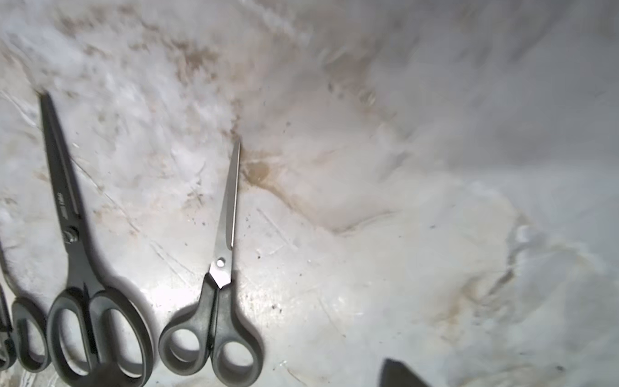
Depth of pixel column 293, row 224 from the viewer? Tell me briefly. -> The camera is 166 mm from pixel column 293, row 224.
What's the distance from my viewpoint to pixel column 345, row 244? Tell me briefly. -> Estimated at 168 mm.
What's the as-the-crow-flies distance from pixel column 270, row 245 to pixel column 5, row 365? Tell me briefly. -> ~212 mm
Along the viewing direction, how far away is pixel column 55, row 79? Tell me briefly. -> Around 146 mm.
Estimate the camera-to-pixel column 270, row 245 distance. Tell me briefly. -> Estimated at 168 mm.
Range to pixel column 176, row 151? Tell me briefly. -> That's 156 mm.
